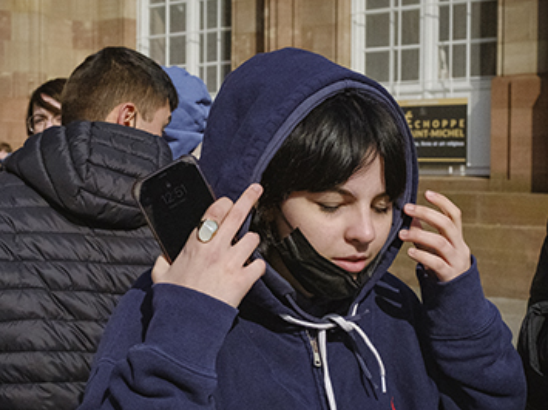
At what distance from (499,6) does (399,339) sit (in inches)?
389

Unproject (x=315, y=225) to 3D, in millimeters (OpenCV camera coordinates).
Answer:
(76, 38, 1475)

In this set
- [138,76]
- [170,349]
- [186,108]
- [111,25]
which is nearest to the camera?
[170,349]

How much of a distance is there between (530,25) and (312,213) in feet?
32.4

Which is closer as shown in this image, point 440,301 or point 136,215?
point 440,301

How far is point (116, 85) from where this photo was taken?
265 centimetres

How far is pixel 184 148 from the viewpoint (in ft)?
12.9

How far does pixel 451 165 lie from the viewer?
37.6 feet

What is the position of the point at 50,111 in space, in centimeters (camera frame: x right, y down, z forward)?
(-104, -43, 369)

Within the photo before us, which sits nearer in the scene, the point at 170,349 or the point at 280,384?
the point at 170,349

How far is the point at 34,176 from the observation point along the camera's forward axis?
226 centimetres

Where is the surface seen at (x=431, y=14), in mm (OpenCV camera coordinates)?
(2293, -2780, 11793)

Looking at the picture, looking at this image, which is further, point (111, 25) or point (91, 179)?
point (111, 25)

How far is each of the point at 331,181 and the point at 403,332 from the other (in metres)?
0.38

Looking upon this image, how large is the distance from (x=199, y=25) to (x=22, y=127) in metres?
3.98

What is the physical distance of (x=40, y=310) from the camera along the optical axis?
2.19 m

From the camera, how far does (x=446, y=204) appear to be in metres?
1.49

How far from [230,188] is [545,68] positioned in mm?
9762

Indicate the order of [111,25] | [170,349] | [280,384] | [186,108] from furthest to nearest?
1. [111,25]
2. [186,108]
3. [280,384]
4. [170,349]

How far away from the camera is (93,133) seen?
7.65 feet

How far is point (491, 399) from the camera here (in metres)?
1.53

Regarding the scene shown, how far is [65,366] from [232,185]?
987 millimetres

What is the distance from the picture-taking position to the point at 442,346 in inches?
59.9
